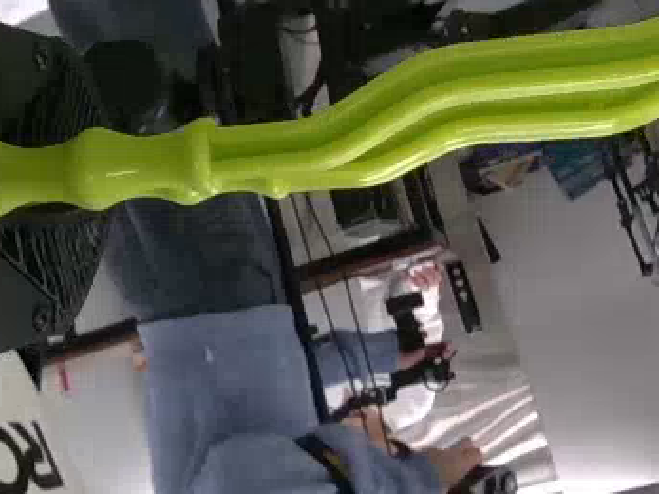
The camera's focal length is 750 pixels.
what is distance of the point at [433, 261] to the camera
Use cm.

Its depth is about 195.6 cm.

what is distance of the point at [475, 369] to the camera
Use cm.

Its depth is about 381.0 cm.

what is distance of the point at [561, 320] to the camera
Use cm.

Its depth is about 484.9 cm.

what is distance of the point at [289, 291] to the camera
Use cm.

Its depth is about 114.9 cm.

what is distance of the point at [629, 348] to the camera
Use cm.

Its depth is about 470.5 cm.

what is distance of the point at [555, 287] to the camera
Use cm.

Its depth is about 486.0 cm.

